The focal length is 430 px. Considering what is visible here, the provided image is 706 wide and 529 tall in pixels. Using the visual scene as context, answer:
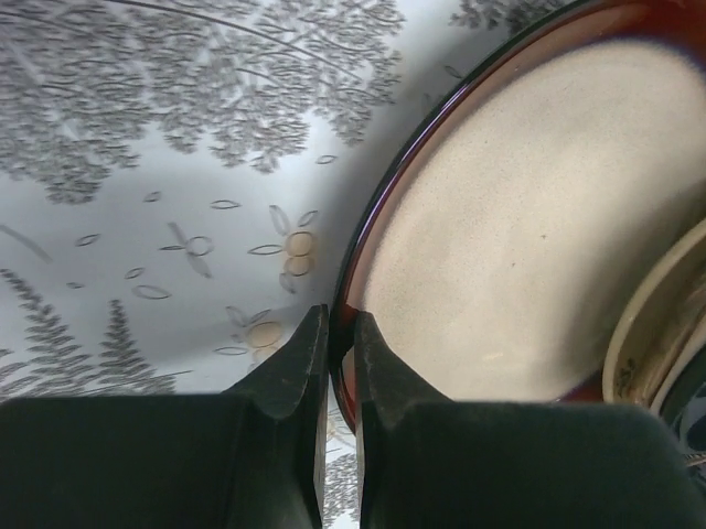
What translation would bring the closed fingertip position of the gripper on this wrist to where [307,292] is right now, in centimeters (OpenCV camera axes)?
(-1.2, -1.0, 0.2)

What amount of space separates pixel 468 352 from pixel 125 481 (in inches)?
7.09

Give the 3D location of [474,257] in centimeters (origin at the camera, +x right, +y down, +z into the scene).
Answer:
(5.1, -0.4, 17.0)

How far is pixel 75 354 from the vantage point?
0.133 m

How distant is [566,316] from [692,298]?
0.160ft

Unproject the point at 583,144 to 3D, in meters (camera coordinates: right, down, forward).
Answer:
(0.088, -0.046, 0.159)

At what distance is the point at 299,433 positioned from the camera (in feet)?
0.212

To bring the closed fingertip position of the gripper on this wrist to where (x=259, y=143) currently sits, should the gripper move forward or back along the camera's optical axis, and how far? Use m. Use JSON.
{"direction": "back", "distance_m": 0.028}

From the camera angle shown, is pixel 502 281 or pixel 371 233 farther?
pixel 502 281

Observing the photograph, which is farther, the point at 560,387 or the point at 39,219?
the point at 560,387

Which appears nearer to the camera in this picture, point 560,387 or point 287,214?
point 287,214

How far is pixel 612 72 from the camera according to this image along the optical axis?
0.147 metres

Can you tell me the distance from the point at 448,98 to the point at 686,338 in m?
0.147

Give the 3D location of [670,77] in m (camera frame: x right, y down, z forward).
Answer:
(0.118, -0.069, 0.154)

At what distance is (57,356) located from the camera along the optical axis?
0.131m

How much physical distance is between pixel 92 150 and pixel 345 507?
0.679ft

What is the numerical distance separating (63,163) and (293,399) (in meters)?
0.085

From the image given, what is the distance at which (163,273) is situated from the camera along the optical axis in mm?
130

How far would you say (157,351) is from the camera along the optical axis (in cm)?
14.2

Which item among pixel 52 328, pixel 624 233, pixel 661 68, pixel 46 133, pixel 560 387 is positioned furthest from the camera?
pixel 560 387

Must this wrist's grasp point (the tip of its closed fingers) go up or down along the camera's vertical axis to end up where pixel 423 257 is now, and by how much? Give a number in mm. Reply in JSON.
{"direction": "up", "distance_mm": 22}

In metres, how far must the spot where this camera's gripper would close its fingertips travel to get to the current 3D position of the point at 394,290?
0.026

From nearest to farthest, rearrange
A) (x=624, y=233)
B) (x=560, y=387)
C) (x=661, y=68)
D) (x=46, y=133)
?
(x=46, y=133) < (x=661, y=68) < (x=624, y=233) < (x=560, y=387)

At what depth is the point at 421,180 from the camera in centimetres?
14.3

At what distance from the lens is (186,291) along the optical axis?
0.135 metres

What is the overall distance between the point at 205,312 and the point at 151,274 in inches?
0.85

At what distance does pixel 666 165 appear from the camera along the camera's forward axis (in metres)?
0.175
